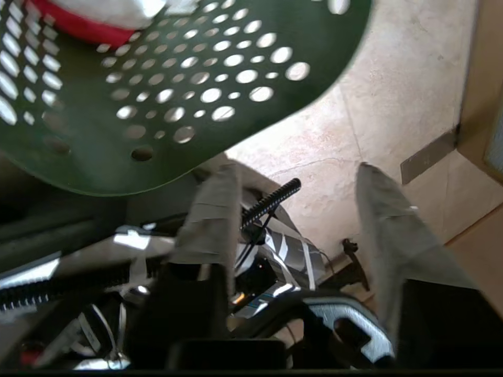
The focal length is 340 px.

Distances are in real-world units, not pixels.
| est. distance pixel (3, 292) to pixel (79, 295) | 7.7cm |
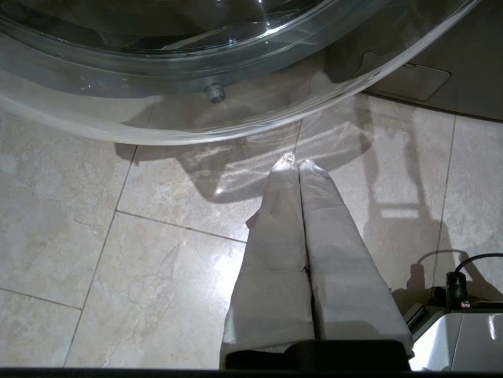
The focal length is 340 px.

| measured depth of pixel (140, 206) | 73.8cm |
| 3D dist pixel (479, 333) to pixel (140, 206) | 63.5cm |
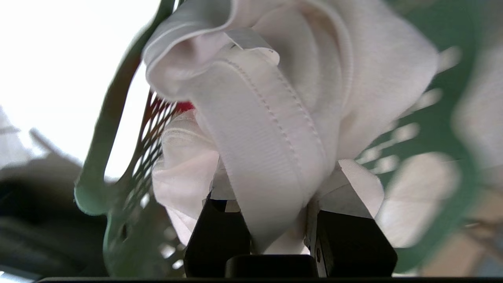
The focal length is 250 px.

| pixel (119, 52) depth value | 47.0cm |
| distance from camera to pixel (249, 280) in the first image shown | 59.0cm |
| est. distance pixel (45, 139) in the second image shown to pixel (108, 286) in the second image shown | 35.9cm |
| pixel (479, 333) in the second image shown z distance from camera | 41.8cm |
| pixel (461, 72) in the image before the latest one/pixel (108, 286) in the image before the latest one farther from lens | Pixel (108, 286) in the image before the latest one |
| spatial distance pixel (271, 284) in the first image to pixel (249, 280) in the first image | 4.1cm |
